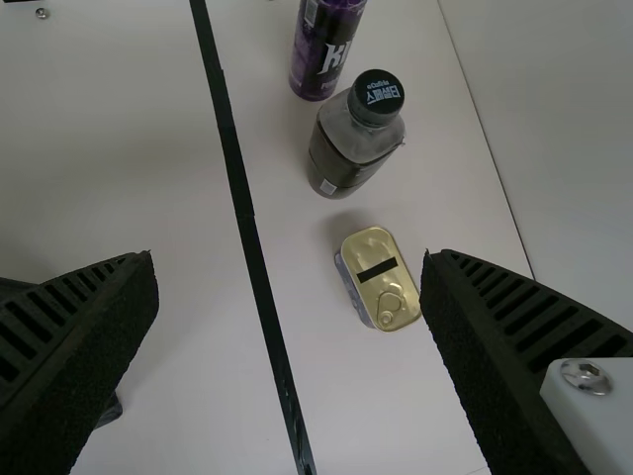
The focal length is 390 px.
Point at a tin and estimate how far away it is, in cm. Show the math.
Position in the image: (381, 282)
Endpoints: (355, 233), (400, 328)
Span in pixels = √((400 - 355)² + (328 - 233)²) = 105 px
Actual span ≈ 10.0 cm
Distance from the camera = focal length · actual span / span in pixels = 390 · 10.0 / 105 = 37.1 cm
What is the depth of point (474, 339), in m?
0.08
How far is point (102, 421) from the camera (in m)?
0.35
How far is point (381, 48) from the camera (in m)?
0.49
